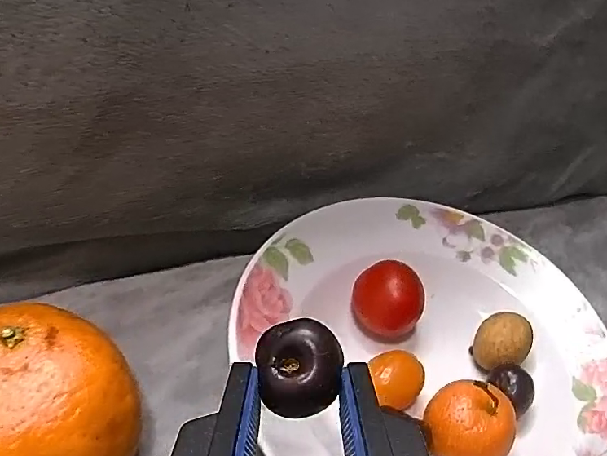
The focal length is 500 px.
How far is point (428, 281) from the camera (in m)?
0.242
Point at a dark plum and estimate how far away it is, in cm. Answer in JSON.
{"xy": [298, 356], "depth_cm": 11.8}
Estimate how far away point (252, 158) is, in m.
0.203
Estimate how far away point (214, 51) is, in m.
0.159
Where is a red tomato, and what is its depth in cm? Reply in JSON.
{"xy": [389, 297], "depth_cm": 20.7}
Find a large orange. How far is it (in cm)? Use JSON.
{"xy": [35, 407], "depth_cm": 11.7}
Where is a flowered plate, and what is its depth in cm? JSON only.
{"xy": [474, 267], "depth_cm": 24.4}
